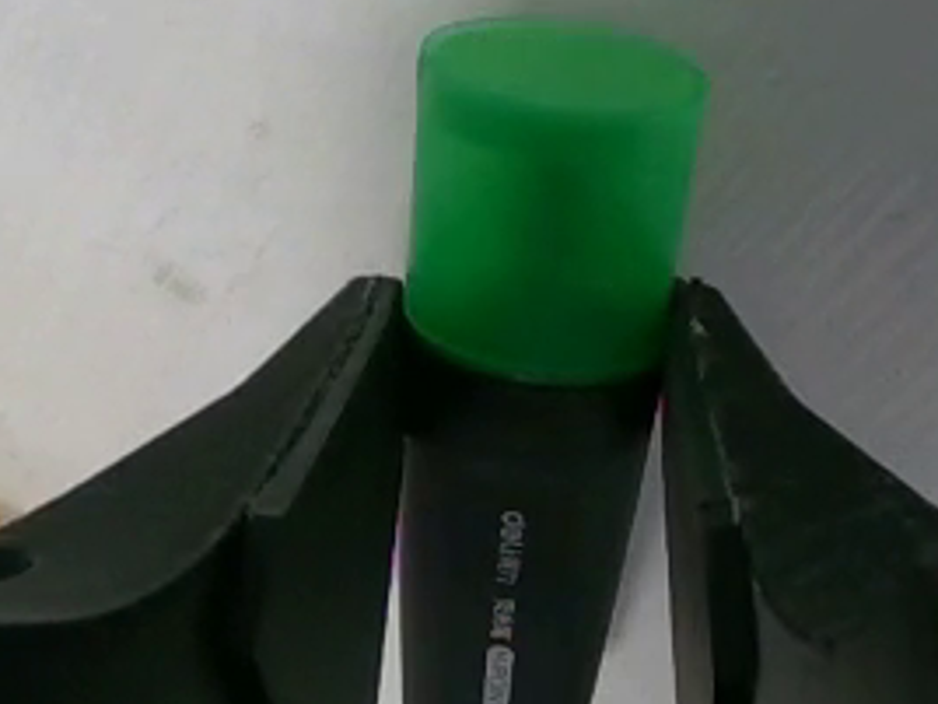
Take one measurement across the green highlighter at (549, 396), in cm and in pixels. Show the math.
Physical size ~ 2.4 cm
Endpoints: (419, 380), (652, 409)
Size in the image = sqrt((652 - 419)**2 + (409 - 380)**2) = 235 px
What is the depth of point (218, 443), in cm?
9.8
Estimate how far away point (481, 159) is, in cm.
12.7
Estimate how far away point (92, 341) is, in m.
0.175
